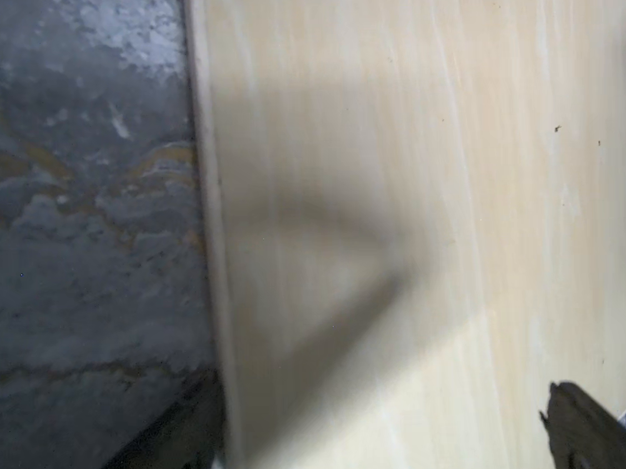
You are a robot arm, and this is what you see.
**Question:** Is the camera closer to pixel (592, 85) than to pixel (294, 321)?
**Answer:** no

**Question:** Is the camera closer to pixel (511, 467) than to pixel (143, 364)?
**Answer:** no

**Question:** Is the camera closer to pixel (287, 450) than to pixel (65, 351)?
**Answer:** no

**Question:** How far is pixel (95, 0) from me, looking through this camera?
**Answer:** 8.7 centimetres

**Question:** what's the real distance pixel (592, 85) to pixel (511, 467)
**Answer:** 18.6 centimetres

